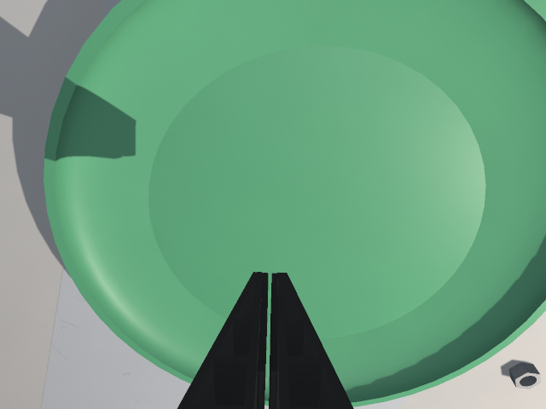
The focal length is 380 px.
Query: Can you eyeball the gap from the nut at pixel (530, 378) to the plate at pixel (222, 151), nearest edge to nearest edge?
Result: 0.044 m
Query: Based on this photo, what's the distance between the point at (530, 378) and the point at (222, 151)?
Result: 0.210 m
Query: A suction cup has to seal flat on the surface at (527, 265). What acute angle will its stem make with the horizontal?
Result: 61 degrees
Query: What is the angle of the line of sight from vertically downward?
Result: 29 degrees
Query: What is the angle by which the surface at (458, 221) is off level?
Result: 0 degrees
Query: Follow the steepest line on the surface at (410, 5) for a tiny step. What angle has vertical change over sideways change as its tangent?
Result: 22 degrees
